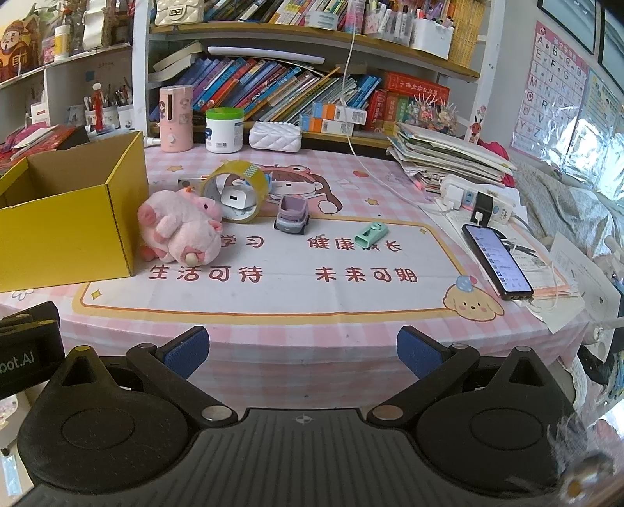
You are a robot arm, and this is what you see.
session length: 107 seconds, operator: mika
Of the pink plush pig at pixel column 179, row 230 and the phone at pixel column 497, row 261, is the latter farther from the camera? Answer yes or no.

yes

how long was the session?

the session lasted 107 seconds.

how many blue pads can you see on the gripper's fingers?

two blue pads

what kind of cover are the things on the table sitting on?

a pink and white checked tablecloth

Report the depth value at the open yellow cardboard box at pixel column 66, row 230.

Depth: 230 mm.

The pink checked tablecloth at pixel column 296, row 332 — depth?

I'd say 275 mm.

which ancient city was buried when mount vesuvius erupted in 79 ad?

pompeii was buried by the eruption, along with nearby towns like herculaneum.

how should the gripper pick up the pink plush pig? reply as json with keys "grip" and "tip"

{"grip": "gentle", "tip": "close around the middle of its body and lift slowly, since it's soft and will squish"}

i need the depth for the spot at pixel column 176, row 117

It's roughly 571 mm from the lens.

